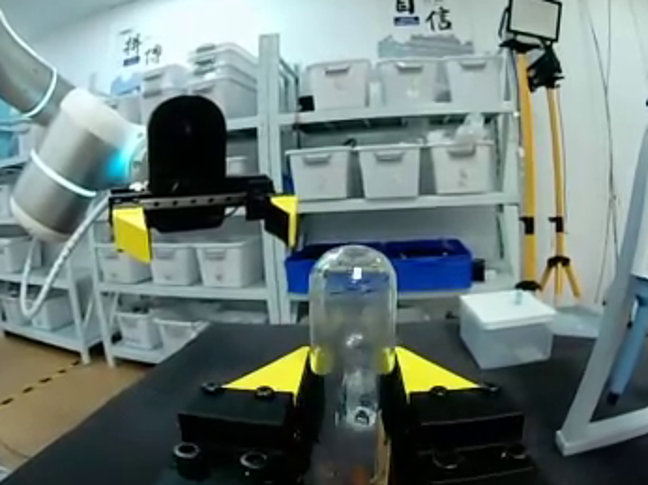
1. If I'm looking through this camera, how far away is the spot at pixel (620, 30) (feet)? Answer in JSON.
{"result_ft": 6.1}
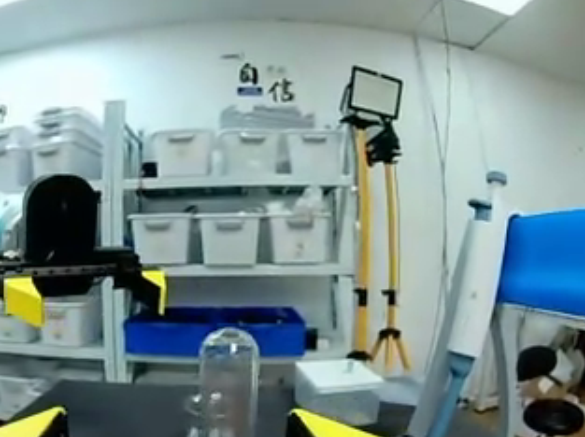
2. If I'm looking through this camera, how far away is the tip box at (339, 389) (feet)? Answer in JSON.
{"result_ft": 1.6}
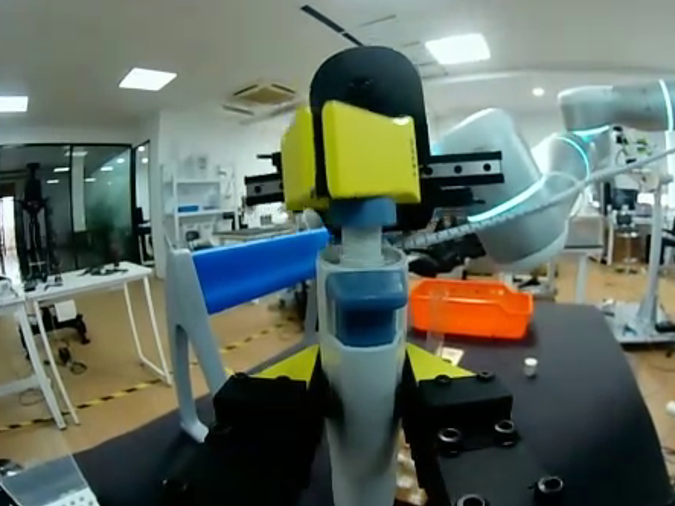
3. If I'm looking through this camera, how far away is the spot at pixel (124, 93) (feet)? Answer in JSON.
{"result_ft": 10.5}
